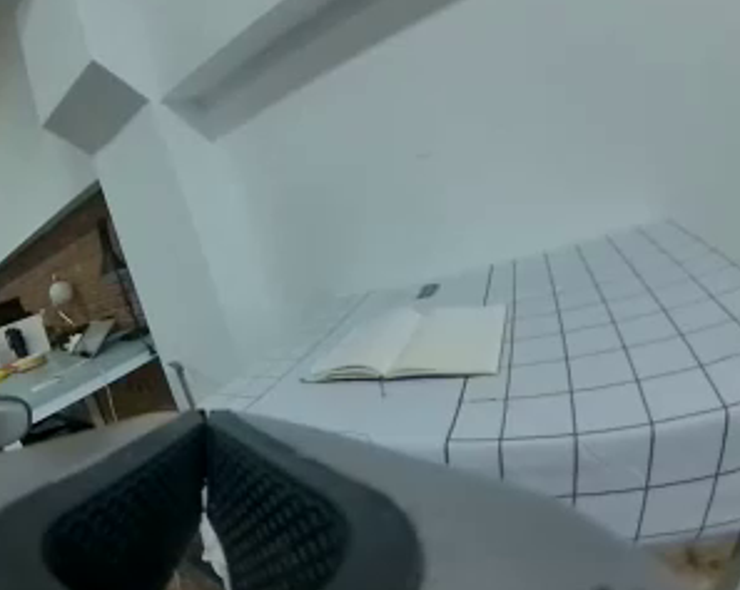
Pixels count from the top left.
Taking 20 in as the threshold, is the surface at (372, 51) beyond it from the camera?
yes
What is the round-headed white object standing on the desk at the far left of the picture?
It appears to be a white desk lamp.
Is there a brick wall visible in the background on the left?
Yes, there is.
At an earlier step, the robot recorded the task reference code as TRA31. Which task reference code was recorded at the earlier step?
TRA31.
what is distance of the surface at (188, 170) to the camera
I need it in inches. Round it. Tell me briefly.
Depth: 36 in.
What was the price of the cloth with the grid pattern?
The photo cannot show that.
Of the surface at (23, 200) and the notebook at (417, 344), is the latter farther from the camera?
no
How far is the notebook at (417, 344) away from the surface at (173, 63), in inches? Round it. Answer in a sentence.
My estimate is 36 in.
